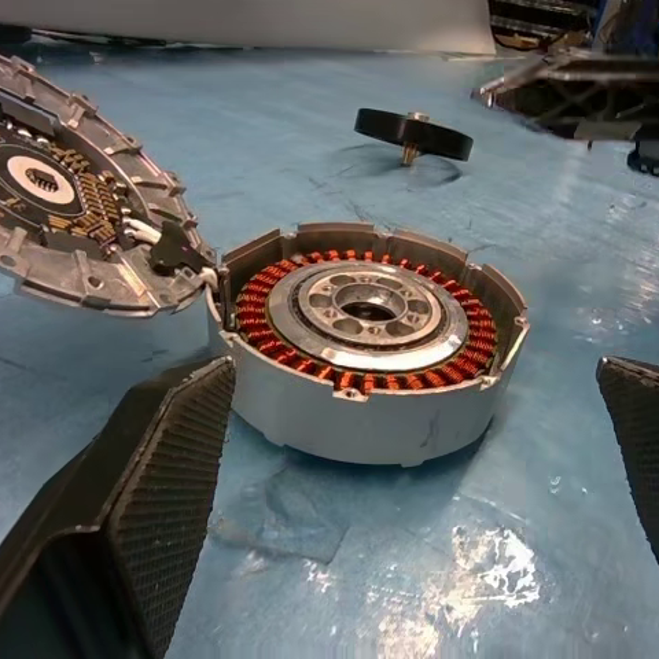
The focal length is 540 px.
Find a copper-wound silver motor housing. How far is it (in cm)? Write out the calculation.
Location: (346, 316)
Edges: (210, 313), (509, 373)
Apparent size = sqrt((509 - 210)^2 + (373 - 313)^2) = 305 px
Physical size ≈ 8.5 cm
Depth = focal length * physical size / apparent size = 540 * 8.5 / 305 = 15.0 cm
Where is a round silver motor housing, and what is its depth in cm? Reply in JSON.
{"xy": [382, 426], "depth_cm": 13.7}
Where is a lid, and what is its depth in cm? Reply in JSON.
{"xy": [50, 198], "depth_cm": 13.0}
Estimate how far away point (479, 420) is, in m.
0.16
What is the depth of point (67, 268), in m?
0.11
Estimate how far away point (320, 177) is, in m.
0.36
